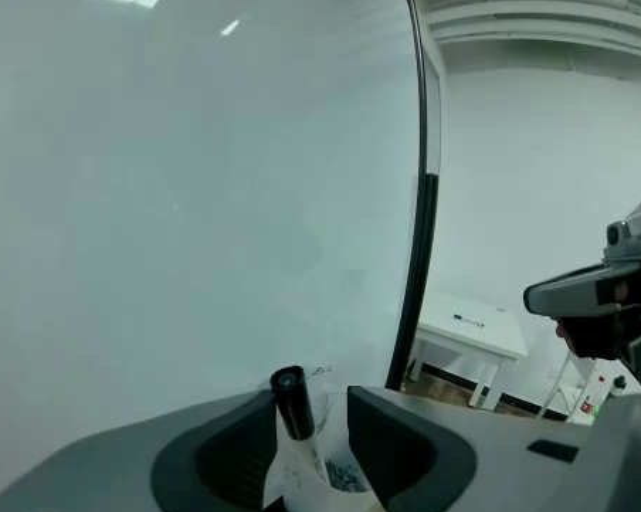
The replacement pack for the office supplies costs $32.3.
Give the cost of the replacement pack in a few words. It costs $32.3.
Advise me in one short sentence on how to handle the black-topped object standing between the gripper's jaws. Grip it gently around its sides and lift it straight up.
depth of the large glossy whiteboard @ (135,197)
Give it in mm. Approximately 53 mm.
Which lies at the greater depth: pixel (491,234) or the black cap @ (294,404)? Pixel (491,234).
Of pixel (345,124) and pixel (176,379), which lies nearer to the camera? Pixel (176,379).
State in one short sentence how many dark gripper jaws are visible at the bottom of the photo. There are two dark gripper jaws.
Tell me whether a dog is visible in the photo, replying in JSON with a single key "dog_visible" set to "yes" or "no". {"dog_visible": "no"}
